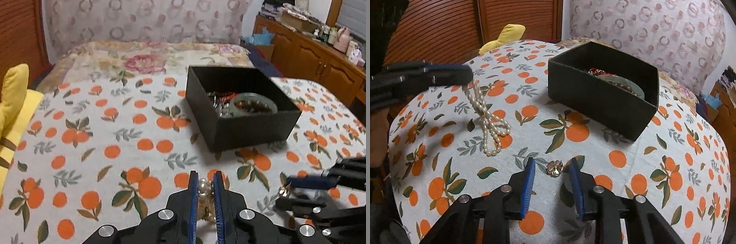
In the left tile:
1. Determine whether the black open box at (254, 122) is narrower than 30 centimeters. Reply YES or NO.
YES
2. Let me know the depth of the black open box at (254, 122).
Roughly 22.2 centimeters
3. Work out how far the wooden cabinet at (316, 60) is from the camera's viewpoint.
Roughly 138.7 centimeters
